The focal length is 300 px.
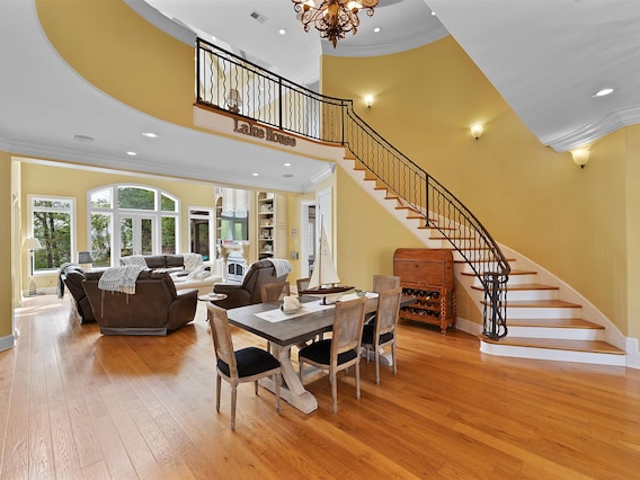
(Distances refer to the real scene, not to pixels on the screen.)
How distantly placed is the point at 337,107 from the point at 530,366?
5.74 meters

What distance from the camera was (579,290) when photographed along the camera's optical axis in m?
4.41

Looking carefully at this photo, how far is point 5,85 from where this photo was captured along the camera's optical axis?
8.62ft

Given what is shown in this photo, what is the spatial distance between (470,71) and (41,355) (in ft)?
26.8

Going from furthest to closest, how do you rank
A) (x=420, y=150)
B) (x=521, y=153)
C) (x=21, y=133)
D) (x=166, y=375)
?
(x=420, y=150), (x=521, y=153), (x=21, y=133), (x=166, y=375)

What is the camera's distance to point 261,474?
1.86 m

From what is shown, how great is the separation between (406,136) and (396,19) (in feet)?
7.38

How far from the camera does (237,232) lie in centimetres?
961

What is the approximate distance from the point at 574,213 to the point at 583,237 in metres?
0.36

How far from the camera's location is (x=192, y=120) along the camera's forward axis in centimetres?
391

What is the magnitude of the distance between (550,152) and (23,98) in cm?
680

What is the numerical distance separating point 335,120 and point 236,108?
258cm

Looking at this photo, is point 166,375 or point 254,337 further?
point 254,337

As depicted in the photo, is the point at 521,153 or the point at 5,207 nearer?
the point at 5,207

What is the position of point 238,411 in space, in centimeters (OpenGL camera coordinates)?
(-71, -147, -255)

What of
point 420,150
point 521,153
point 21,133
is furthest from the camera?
point 420,150

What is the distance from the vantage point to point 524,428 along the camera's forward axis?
2366mm

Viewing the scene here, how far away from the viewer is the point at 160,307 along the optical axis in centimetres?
440

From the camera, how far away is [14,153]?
402 cm

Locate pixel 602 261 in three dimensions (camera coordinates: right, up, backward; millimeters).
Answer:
(3661, -285, -4050)

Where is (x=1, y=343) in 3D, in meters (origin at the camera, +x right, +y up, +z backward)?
(-4.21, -1.36, -3.82)

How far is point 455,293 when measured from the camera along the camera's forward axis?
16.3ft

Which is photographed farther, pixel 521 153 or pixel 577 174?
pixel 521 153
